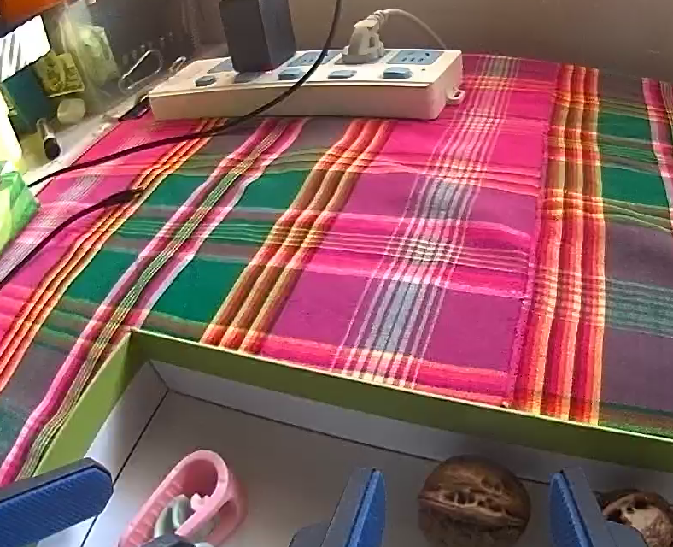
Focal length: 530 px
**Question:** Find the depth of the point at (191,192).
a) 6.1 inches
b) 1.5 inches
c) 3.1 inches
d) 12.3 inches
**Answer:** d

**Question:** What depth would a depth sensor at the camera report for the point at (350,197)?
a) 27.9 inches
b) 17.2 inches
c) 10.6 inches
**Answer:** c

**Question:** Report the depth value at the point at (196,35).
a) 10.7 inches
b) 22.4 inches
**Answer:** b

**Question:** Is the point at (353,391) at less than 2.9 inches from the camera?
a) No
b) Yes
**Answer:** a

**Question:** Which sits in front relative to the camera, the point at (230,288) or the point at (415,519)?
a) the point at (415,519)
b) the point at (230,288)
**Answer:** a

